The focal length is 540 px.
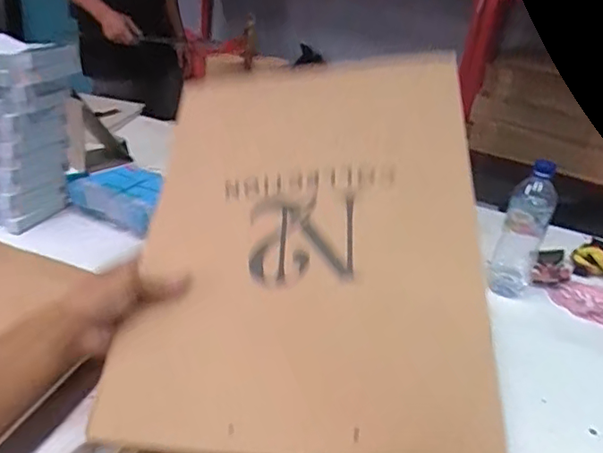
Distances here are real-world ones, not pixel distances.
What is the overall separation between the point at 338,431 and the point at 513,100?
154.5cm

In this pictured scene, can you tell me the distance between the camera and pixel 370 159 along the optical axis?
564 millimetres

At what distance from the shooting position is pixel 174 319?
20.27 inches

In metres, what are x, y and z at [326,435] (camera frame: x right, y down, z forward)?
(0.021, 0.172, 0.448)

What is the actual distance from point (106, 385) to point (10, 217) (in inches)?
22.82

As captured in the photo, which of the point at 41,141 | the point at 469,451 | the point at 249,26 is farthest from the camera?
the point at 249,26

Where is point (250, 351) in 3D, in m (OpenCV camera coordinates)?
(-0.046, 0.112, 0.490)

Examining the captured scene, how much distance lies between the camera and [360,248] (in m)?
0.524

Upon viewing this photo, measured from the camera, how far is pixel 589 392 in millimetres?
720

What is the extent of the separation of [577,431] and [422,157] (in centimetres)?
39.6

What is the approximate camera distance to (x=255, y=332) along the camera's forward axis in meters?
0.501

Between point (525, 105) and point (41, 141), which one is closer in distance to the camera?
point (41, 141)

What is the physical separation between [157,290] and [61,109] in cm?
55.4

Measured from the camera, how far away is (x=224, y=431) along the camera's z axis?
455mm

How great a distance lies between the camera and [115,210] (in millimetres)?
973

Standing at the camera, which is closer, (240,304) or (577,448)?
(240,304)

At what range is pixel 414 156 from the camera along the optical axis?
555mm

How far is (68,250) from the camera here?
1011 mm

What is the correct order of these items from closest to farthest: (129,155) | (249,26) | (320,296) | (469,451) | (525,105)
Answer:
(469,451) → (320,296) → (129,155) → (525,105) → (249,26)

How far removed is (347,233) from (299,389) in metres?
0.155

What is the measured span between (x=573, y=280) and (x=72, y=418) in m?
0.834

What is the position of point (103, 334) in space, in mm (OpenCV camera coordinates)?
(-184, 100, 506)

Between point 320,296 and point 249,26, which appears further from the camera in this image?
point 249,26
